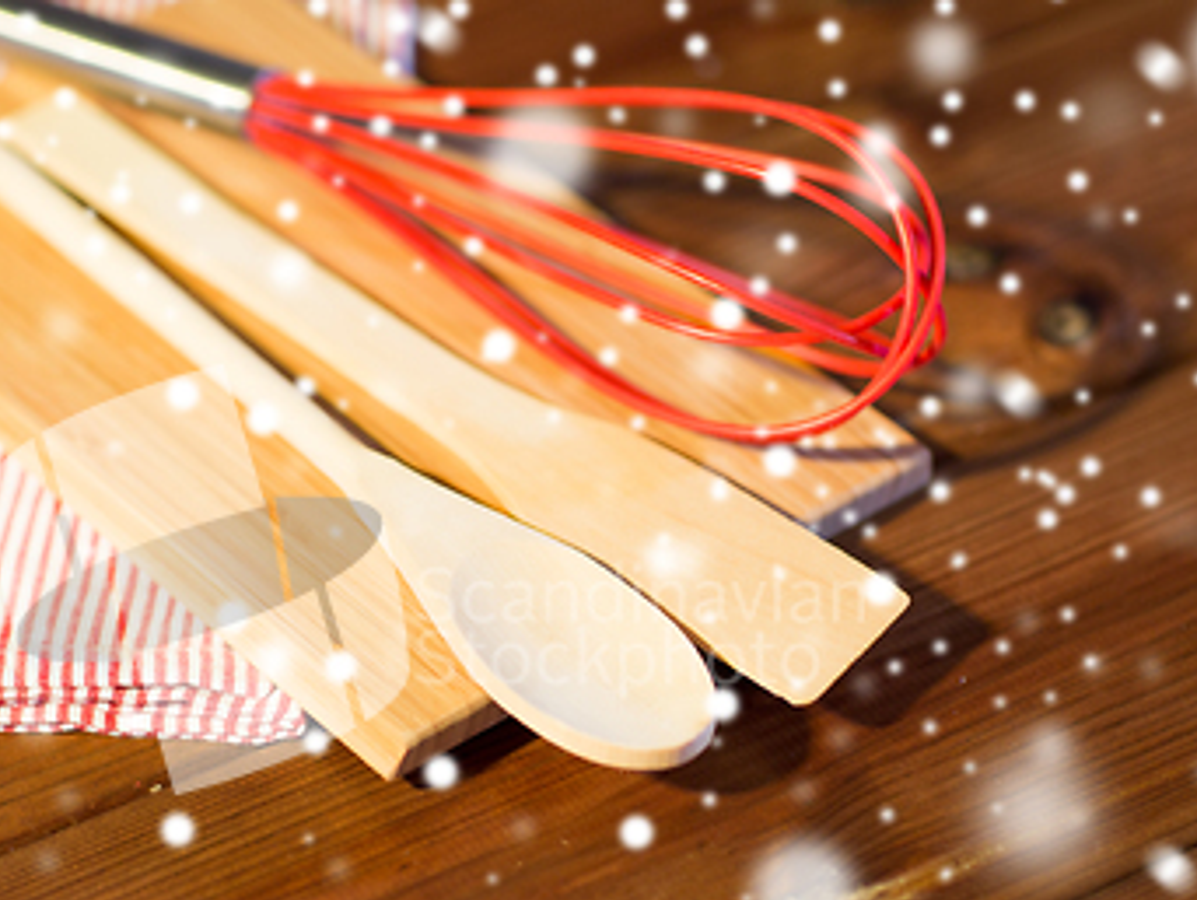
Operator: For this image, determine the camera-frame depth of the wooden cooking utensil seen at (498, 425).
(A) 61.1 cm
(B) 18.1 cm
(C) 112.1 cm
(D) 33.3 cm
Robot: A
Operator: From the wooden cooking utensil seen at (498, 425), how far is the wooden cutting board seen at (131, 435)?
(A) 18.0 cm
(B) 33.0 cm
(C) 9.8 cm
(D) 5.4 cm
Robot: C
